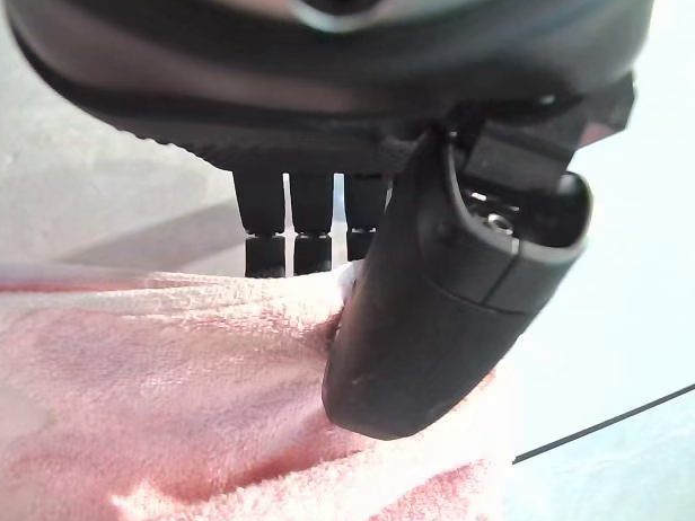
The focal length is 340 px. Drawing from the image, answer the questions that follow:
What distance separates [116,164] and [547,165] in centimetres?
20.1

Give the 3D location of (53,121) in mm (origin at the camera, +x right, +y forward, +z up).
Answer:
(-144, 171, 68)

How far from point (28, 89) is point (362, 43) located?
0.206 meters

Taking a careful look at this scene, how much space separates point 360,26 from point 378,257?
0.118 feet

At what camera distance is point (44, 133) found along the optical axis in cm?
17.0

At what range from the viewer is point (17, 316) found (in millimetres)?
123

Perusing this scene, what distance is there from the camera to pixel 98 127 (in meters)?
0.176

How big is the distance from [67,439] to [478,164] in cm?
16.1

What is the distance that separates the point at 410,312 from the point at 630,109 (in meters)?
0.043

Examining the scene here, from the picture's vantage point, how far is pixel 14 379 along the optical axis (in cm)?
12.3

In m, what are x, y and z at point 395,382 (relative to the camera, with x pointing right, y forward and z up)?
(0.010, 0.070, -0.026)

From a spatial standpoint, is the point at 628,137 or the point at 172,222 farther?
the point at 628,137

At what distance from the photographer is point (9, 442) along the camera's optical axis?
0.121 metres

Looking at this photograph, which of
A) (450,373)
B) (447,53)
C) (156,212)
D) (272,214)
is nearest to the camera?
(447,53)

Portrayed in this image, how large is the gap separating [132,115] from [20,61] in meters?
0.182

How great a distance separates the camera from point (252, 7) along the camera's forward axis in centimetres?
4.0

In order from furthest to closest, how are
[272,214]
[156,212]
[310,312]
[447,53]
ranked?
1. [156,212]
2. [272,214]
3. [310,312]
4. [447,53]

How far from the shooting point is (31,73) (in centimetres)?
16.6

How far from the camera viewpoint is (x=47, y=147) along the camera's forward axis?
0.561 ft

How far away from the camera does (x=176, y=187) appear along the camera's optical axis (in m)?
0.190

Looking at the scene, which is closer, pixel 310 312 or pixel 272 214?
pixel 310 312

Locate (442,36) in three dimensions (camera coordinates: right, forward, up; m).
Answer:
(0.011, 0.040, 0.026)

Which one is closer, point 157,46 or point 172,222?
point 157,46
